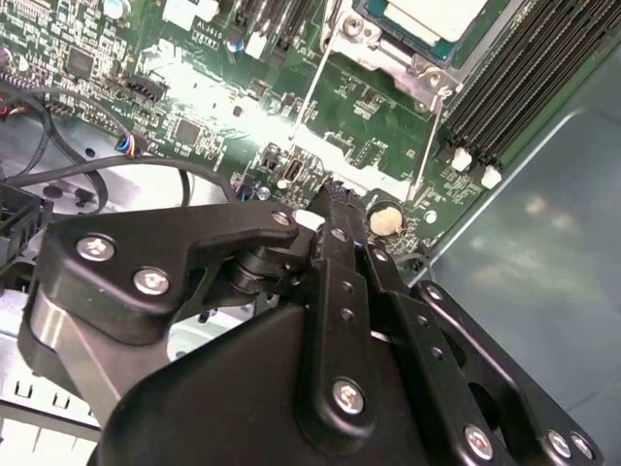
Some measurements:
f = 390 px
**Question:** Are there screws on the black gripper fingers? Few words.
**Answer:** Yes, several of them.

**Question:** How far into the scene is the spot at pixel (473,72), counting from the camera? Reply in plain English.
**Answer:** I'd say 0.186 m.

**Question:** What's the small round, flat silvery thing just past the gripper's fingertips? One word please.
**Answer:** Battery

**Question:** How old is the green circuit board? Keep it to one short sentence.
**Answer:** Can't tell its age from the photo.

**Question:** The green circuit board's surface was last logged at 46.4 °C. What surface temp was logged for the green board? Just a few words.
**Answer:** 46.4 °C

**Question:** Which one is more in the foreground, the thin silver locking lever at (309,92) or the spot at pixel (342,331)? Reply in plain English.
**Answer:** Going with the spot at pixel (342,331).

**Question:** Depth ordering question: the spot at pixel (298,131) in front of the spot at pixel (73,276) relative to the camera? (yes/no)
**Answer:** No.

